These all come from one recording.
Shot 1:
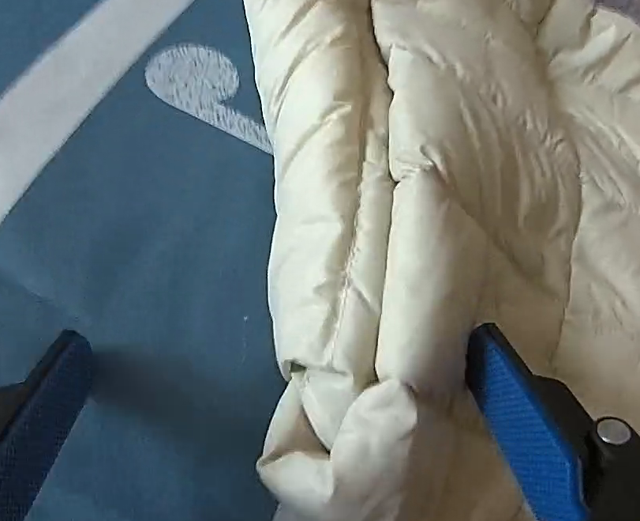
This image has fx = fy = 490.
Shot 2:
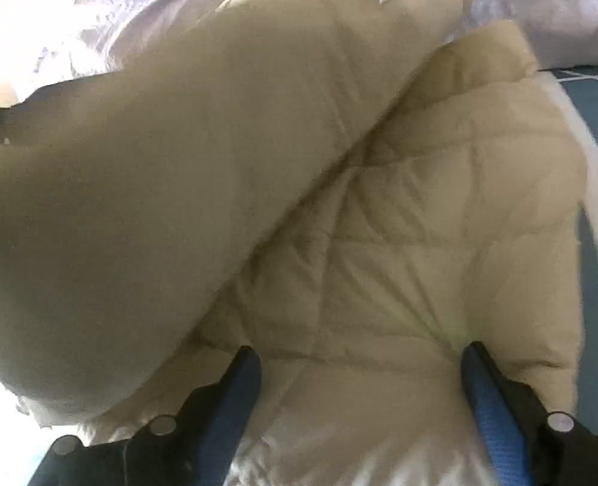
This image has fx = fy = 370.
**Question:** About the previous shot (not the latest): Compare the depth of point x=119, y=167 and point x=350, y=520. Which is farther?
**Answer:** point x=119, y=167

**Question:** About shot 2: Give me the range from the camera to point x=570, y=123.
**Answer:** 20.0 centimetres

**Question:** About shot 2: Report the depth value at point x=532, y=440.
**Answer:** 5.9 centimetres

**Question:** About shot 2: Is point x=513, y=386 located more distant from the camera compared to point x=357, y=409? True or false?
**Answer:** false

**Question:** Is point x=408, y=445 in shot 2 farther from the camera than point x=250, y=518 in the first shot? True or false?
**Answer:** false

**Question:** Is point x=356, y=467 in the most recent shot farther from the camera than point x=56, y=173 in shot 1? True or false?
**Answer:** false

